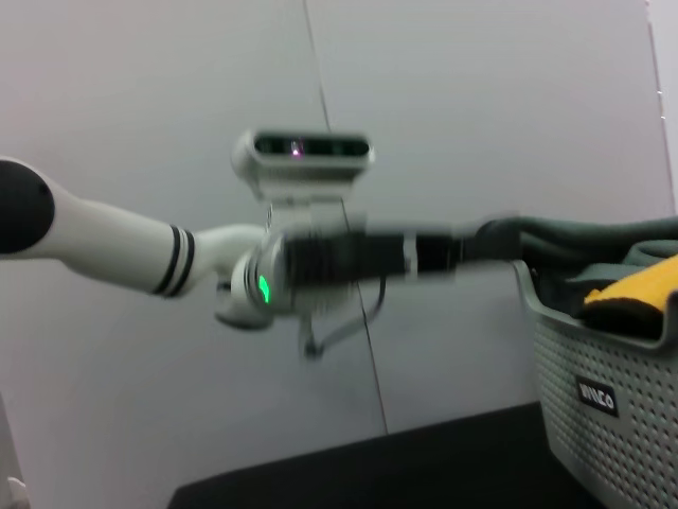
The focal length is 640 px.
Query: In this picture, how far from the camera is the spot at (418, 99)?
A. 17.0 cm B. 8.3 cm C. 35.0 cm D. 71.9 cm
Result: D
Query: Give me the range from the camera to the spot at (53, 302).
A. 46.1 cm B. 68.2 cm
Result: B
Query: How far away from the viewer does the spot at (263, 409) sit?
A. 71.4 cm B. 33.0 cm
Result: A
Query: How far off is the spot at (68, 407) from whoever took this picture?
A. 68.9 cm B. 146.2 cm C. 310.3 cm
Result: A
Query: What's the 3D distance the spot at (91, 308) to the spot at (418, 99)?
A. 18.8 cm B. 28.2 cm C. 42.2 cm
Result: C
